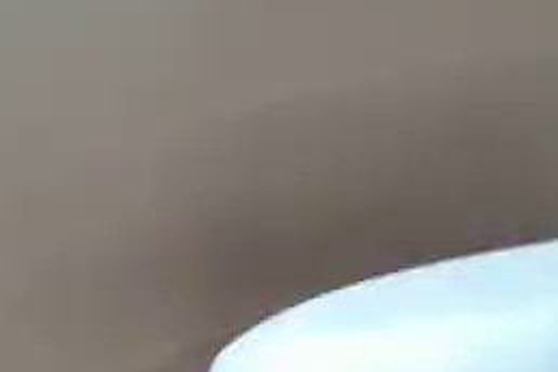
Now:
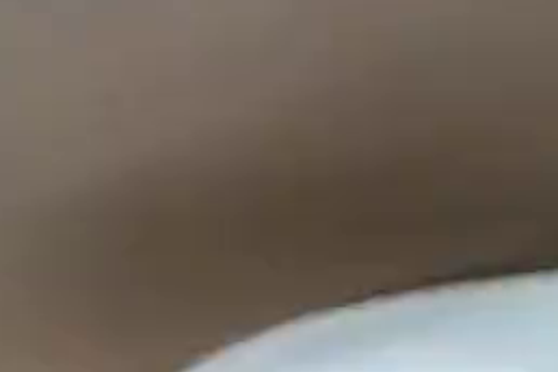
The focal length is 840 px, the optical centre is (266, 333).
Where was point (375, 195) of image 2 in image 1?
[359, 221]
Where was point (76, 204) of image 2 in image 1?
[161, 224]
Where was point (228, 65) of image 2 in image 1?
[265, 136]
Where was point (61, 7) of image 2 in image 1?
[159, 97]
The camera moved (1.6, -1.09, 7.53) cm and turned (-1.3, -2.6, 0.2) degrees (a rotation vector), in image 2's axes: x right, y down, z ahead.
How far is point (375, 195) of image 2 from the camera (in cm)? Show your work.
In image 1: (359, 221)
Lens distortion: small
Without the rotation = (359, 221) rotated by (1.3, 2.6, -0.2) degrees = (398, 200)
Parallax in x = 398 - 375 = 23 px
Pixels from centre = 398 - 266 = 132 px
Depth = (focal length · move right - pixels from centre · move ahead) / parallax = (840 · 1.6 - 132 · 7.53) / 23 = (1344 - 993.96) / 23 = 350.04 / 23 = 15.2 cm
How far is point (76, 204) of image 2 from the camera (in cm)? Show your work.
In image 1: (161, 224)
Lens distortion: small
Without the rotation = (161, 224) rotated by (1.3, 2.6, -0.2) degrees = (199, 205)
Parallax in x = 199 - 76 = 123 px
Pixels from centre = 199 - 266 = -67 px
Depth = (focal length · move right - pixels from centre · move ahead) / parallax = (840 · 1.6 - (-67) · 7.53) / 123 = (1344 - (-504.51)) / 123 = 1848.51 / 123 = 15.0 cm
